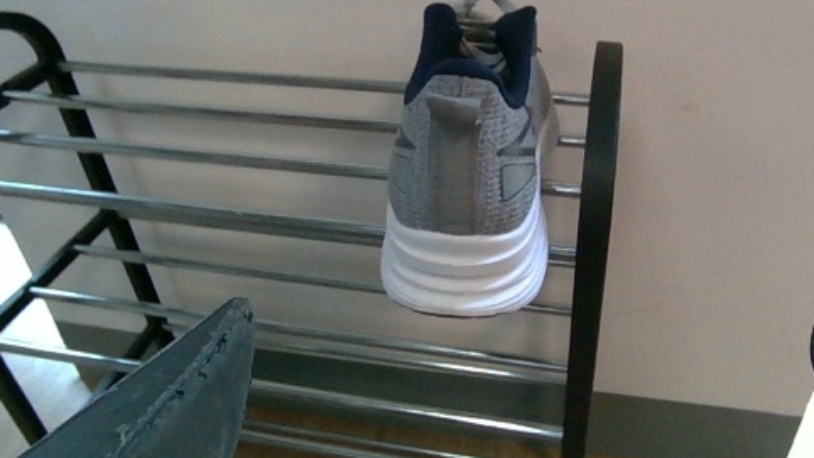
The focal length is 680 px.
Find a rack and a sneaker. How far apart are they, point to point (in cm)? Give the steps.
Rack: at (382, 453), depth: about 82.6 cm
Sneaker: at (465, 254), depth: about 31.7 cm
Gap across the image: about 33.0 cm
Depth gap = 82.6 - 31.7 = 50.9 cm
Straight-line distance = sqrt(gap across the image^2 + depth gap^2) = sqrt(33.0^2 + 50.9^2) = 60.7 cm
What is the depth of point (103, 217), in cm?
66.5
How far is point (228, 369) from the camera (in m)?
0.09
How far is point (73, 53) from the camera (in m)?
0.62
